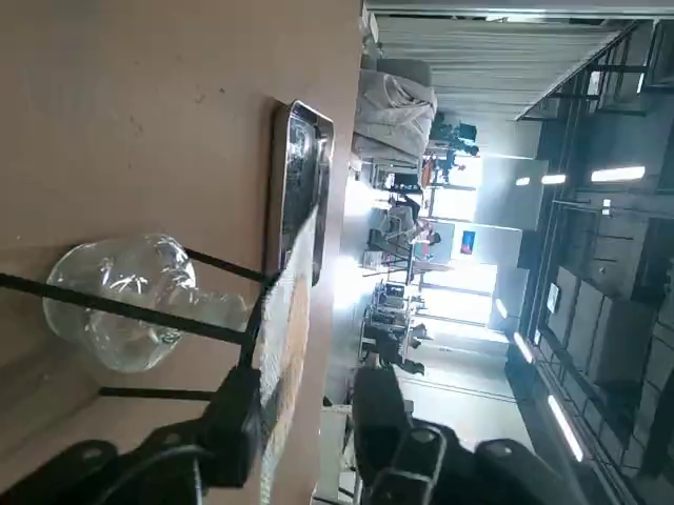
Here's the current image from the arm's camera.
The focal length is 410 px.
Comparing pixel <363, 329> and the brown table at <158, 94>, the smaller distance from the camera belongs to the brown table at <158, 94>.
Comparing pixel <466, 383> and pixel <258, 81>, the smaller distance from the camera belongs to pixel <258, 81>.
Comparing pixel <611, 161> and pixel <183, 340>, the smaller distance from the camera belongs to pixel <183, 340>.
Pixel <363, 329> lies at a distance from the brown table at <158, 94> of about 650cm.
